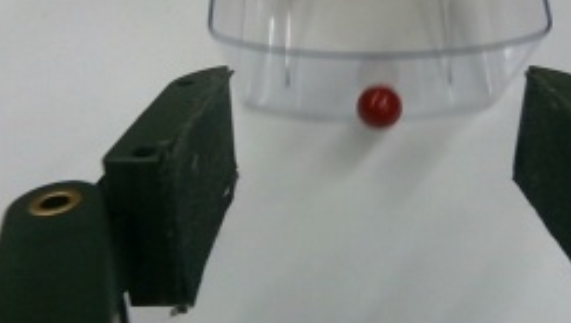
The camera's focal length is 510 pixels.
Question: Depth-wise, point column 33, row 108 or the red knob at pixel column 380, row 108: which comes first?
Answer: red knob at pixel column 380, row 108

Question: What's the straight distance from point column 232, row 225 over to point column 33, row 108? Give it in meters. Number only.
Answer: 0.113

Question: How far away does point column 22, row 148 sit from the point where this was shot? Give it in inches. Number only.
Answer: 9.1

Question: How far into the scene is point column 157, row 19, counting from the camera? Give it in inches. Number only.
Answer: 10.5

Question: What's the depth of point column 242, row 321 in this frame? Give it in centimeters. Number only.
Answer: 18.5

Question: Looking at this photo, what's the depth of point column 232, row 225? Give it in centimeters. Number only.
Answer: 20.4

